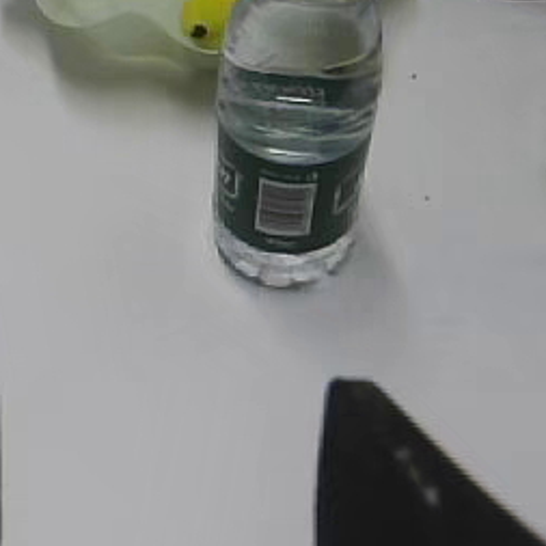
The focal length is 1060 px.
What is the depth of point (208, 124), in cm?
50.1
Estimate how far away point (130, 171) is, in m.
0.482
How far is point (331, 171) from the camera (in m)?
0.381
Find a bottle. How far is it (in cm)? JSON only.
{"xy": [301, 52], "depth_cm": 34.8}
